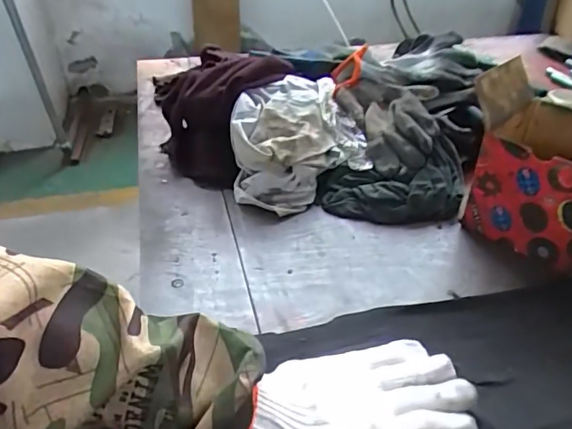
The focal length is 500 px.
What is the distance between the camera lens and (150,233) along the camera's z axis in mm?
563

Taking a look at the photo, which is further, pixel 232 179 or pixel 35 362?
pixel 232 179

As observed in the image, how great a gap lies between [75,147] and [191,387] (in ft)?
5.654

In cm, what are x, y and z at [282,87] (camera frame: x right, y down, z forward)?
(-0.5, -17.8, 69.2)

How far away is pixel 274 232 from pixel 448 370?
253mm

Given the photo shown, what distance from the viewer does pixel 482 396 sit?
15.80 inches

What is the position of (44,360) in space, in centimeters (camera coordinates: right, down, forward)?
(-12.9, 7.8, 26.6)

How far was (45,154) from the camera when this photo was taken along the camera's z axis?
1.856 m

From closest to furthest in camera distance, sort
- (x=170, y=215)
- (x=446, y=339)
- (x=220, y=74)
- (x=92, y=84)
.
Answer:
(x=446, y=339) < (x=170, y=215) < (x=220, y=74) < (x=92, y=84)

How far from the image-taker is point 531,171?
1.650 ft

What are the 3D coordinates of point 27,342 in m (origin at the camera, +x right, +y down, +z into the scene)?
(-0.136, 0.067, 0.260)

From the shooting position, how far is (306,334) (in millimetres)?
455

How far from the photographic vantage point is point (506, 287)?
1.688 ft

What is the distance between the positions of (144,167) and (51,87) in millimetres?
1426

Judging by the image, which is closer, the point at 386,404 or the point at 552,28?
the point at 386,404

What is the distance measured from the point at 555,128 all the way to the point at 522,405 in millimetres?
331

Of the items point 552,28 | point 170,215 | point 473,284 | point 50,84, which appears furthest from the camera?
point 50,84

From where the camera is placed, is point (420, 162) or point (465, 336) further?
point (420, 162)

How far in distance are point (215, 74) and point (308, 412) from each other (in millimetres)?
512

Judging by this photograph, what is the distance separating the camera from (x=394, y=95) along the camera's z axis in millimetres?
701

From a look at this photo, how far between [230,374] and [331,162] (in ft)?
1.280

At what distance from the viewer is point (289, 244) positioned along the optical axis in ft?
1.824

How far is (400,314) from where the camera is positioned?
1.561ft
